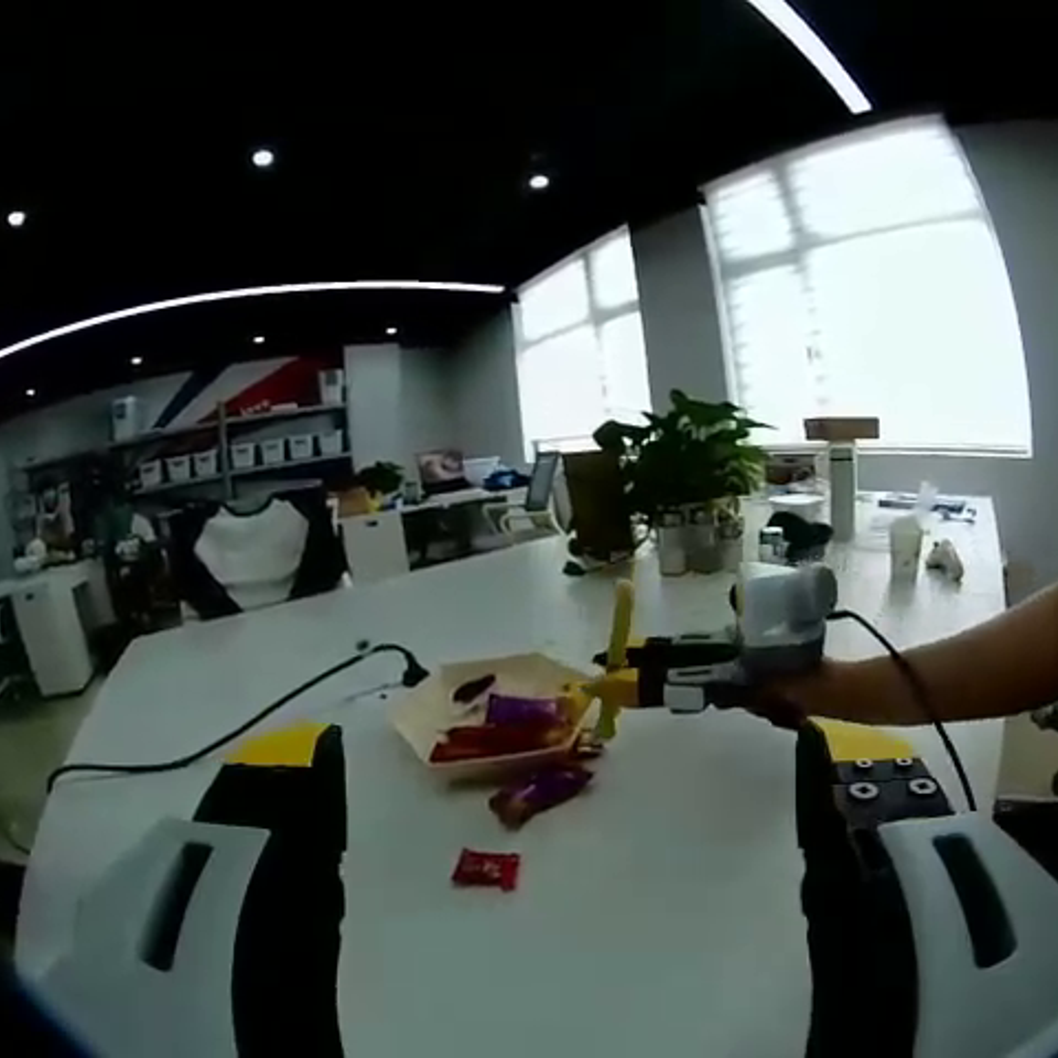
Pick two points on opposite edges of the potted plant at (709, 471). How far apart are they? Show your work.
True size ≈ 30.6 cm
Edges: (629, 511), (758, 448)
Apparent size = sqrt((758 - 629)^2 + (511 - 448)^2) = 144 px
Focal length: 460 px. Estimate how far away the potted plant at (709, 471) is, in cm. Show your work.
Depth = focal length * true size / apparent size = 460 * 30.6 / 144 = 97.8 cm
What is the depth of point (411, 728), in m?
0.40
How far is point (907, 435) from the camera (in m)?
1.77
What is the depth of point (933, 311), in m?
1.49
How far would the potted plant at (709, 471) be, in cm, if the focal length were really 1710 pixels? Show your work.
Depth = focal length * true size / apparent size = 1710 * 30.6 / 144 = 363.4 cm
